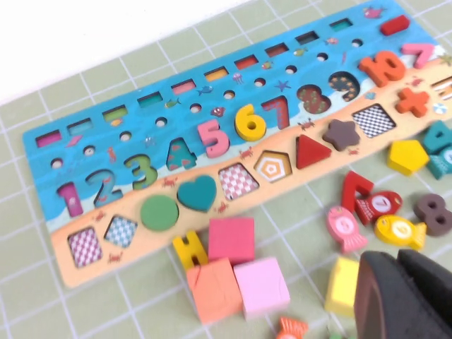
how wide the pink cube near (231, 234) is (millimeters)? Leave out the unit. 36
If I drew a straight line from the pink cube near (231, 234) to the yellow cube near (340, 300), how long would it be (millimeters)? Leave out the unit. 95
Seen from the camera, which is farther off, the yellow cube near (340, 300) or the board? board
